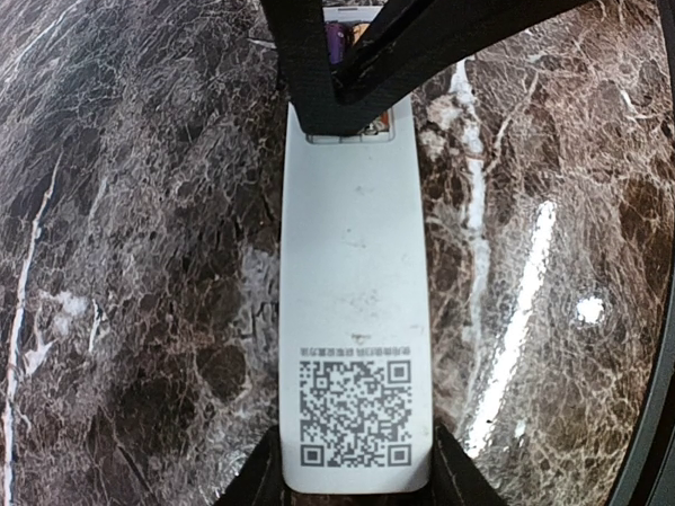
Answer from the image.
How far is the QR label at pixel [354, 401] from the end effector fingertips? about 2 cm
